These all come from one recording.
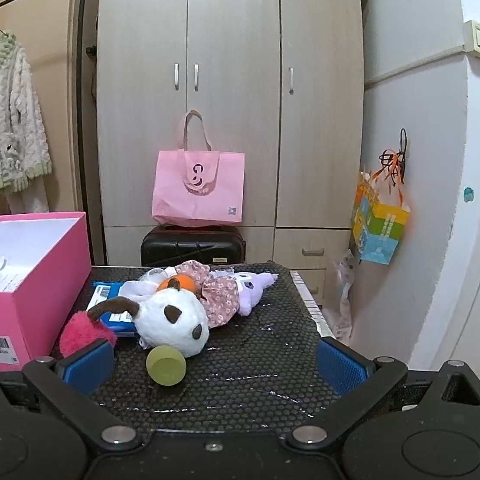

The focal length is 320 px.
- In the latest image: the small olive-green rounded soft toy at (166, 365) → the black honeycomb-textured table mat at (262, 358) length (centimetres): 11.3
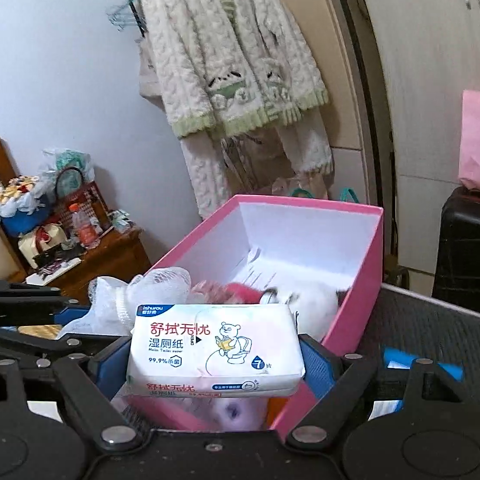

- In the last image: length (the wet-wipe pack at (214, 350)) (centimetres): 7.2
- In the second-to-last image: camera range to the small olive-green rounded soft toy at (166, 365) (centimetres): 30.0
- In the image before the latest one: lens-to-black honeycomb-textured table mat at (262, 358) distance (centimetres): 35.3
